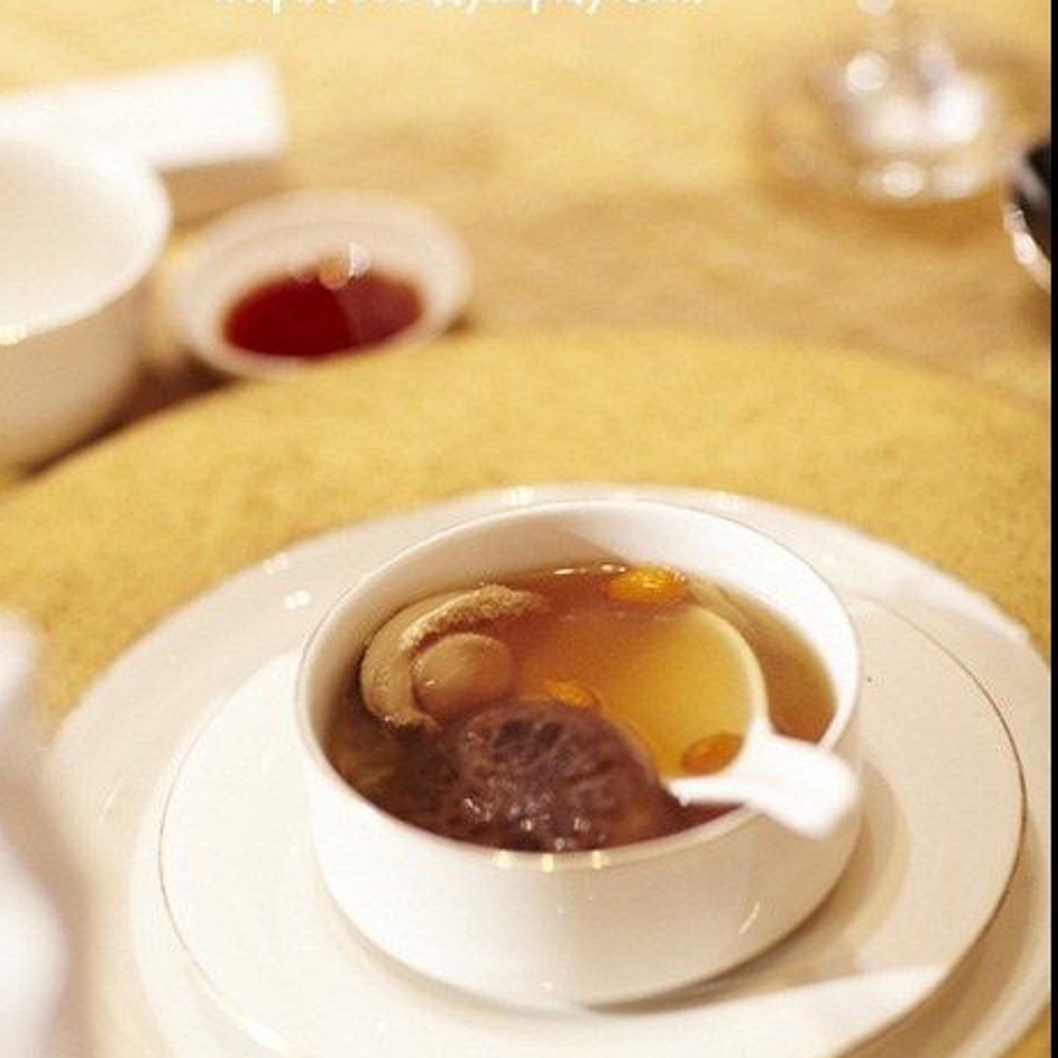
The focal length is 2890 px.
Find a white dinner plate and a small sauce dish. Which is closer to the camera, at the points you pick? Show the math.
White dinner plate: pixel (627, 1045), depth ~ 46.8 cm
Small sauce dish: pixel (315, 283), depth ~ 76.7 cm
Depths: 46.8 < 76.7
Closer: white dinner plate
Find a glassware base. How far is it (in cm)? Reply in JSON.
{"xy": [903, 122], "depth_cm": 83.2}
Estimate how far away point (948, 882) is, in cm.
49.0
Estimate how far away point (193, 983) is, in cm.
49.9
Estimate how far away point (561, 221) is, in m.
0.799
